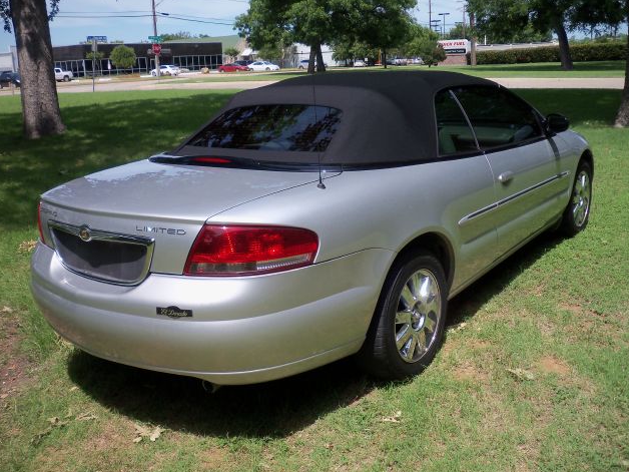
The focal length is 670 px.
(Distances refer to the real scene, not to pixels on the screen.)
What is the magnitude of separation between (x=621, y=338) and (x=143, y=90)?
28.3 metres

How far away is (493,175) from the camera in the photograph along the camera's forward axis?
4.23 m

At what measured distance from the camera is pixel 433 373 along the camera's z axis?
3.66 metres

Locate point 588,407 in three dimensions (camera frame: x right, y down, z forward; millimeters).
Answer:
(1337, 836, 3249)

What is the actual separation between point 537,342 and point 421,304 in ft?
2.84

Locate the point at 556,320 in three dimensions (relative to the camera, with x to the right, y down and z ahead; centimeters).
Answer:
(155, 54, 425)

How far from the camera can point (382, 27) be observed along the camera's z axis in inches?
1959

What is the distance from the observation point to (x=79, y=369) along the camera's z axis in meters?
3.91

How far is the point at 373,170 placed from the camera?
3435mm

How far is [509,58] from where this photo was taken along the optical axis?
58742 mm

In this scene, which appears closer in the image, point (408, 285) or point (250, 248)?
point (250, 248)

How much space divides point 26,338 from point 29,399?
805mm

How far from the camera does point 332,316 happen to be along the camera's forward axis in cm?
299

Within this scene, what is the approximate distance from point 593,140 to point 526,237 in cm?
705

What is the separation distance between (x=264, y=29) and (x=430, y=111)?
169 feet

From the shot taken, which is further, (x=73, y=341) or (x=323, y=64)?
(x=323, y=64)

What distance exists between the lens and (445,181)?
12.3 ft

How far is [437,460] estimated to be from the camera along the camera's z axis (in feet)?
9.55

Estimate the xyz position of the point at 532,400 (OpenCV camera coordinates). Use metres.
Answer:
(1.10, 0.83, 3.35)

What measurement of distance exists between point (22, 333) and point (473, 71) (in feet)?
135

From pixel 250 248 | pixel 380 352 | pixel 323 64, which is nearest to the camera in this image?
pixel 250 248

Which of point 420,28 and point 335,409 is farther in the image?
point 420,28

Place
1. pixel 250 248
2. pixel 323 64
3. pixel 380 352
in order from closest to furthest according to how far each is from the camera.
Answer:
pixel 250 248
pixel 380 352
pixel 323 64
